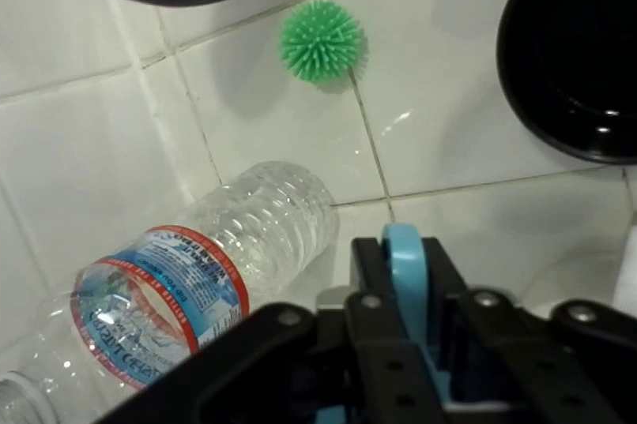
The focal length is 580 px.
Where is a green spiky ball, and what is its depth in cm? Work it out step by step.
Pixel: (321, 32)
Endpoints: (290, 71), (348, 13)
Apparent size = √((348 - 290)² + (71 - 13)²) = 82 px
Real size ≈ 3.7 cm
Distance from the camera = focal length · real size / apparent size = 580 · 3.7 / 82 = 26.2 cm
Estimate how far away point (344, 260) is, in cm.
34.4
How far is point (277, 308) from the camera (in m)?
0.12
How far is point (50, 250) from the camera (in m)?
0.31
